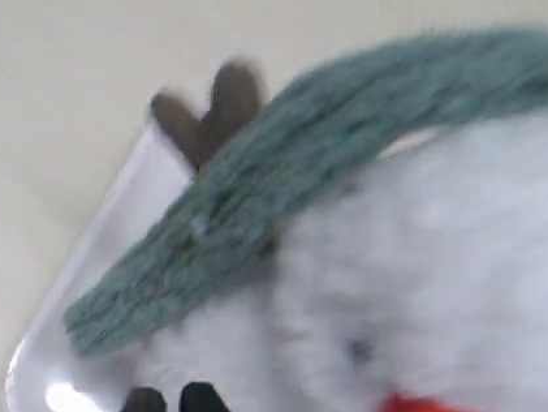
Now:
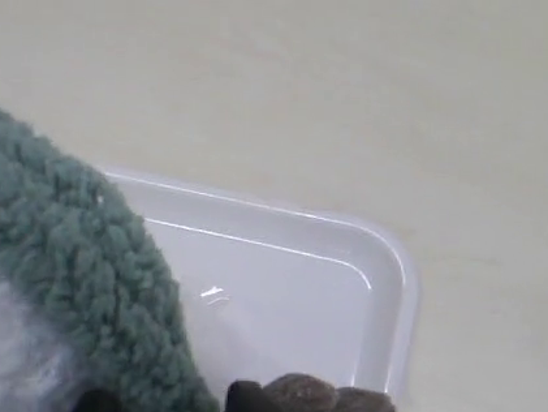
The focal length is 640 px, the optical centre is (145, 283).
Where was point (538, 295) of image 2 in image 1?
out of view
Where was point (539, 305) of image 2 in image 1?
out of view
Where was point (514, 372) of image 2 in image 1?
out of view
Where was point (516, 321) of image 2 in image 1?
out of view
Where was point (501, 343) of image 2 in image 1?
out of view
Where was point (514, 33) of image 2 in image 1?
out of view
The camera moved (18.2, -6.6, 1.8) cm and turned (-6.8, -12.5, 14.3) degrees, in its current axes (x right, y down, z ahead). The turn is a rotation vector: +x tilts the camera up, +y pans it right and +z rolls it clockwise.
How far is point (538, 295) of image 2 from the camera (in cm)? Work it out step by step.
In image 1: out of view, so can't triangulate
Depth: about 26.9 cm
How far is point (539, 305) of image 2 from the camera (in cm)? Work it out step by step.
In image 1: out of view, so can't triangulate
Depth: about 26.8 cm
